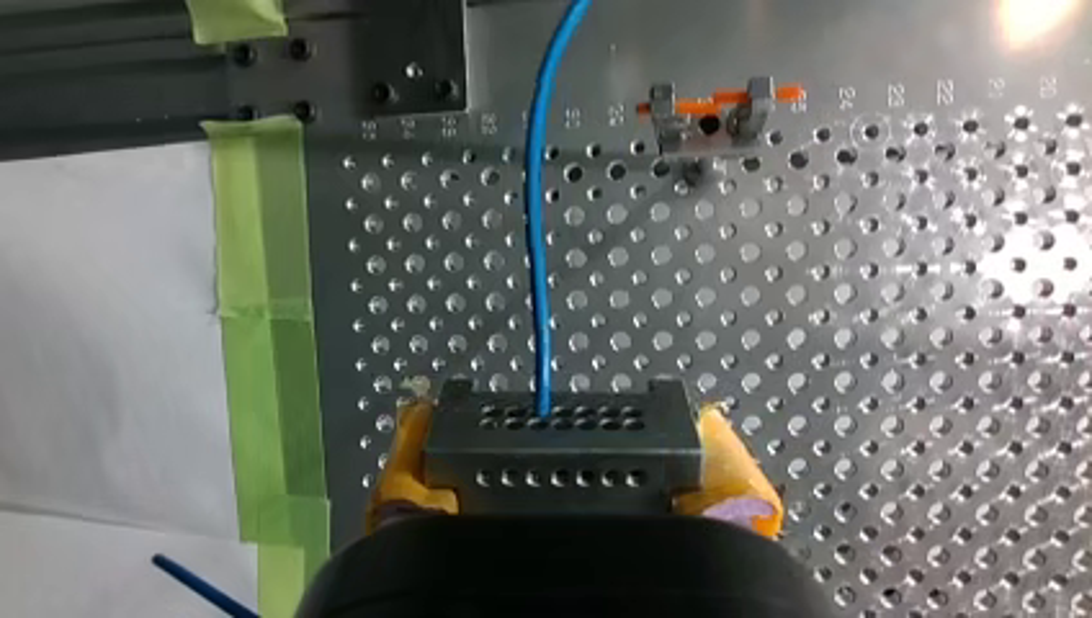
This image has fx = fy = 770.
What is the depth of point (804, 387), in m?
0.35
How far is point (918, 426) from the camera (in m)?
0.35
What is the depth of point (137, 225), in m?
0.40
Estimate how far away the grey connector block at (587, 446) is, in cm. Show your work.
Real size ≈ 4.0 cm
Edges: (426, 446), (699, 446)
Apparent size = 699 − 426 = 273 px
Depth = focal length × real size ÷ apparent size = 770 × 4.0 ÷ 273 = 11.3 cm
